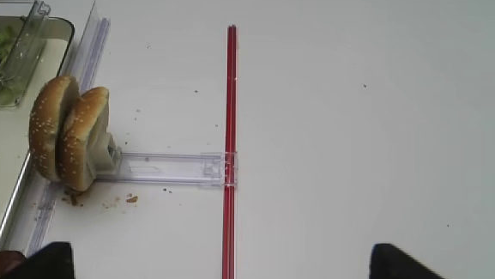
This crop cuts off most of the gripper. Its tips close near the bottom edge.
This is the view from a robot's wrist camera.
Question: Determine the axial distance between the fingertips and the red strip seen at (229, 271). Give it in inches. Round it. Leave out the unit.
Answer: 7

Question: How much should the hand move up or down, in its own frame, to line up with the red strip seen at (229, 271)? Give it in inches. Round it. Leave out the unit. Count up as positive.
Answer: -5

